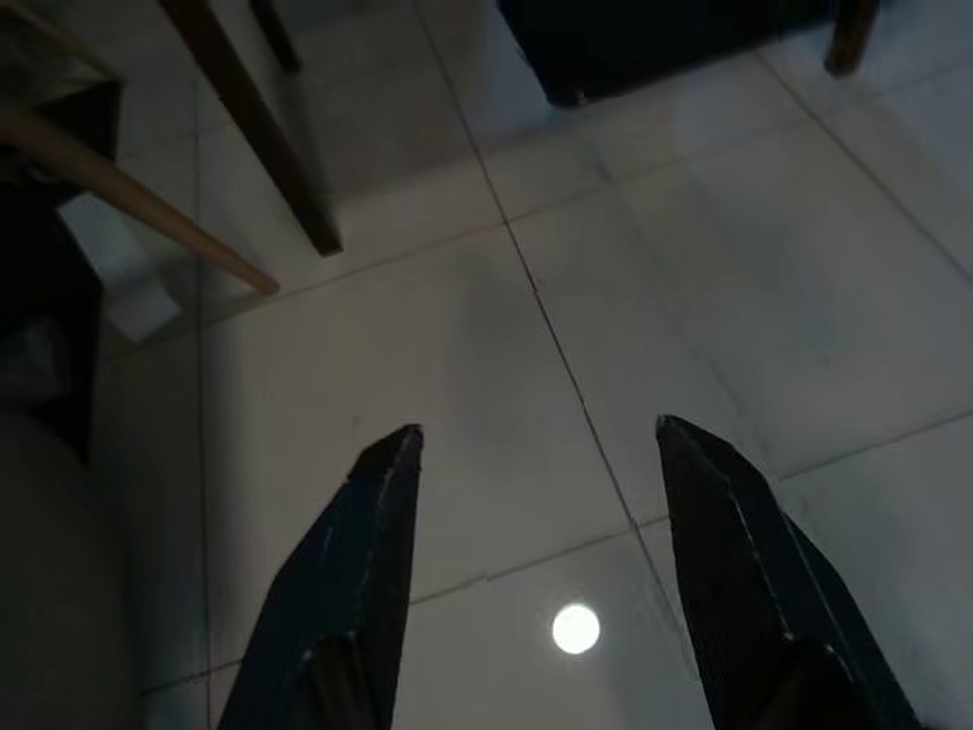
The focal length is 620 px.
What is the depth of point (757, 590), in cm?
7.3
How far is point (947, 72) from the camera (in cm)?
101.4
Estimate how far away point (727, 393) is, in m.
0.81
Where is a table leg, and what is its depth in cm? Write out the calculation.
Position in the image: (251, 128)
Edge pixels: (240, 132), (271, 113)
Apparent size = sqrt((271 - 240)**2 + (132 - 113)**2) = 36 px
True size ~ 4.9 cm
Depth = focal length * true size / apparent size = 620 * 4.9 / 36 = 84.4 cm
